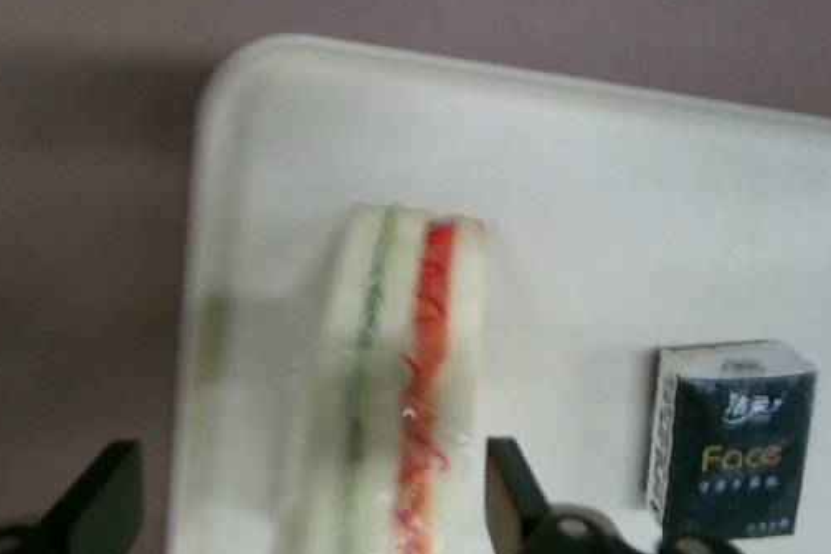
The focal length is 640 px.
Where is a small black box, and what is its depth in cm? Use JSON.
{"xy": [732, 440], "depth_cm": 25.0}
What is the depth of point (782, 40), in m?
0.24
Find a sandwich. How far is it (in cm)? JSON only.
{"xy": [390, 407], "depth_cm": 19.2}
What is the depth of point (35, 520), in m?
0.26
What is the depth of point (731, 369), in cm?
25.0
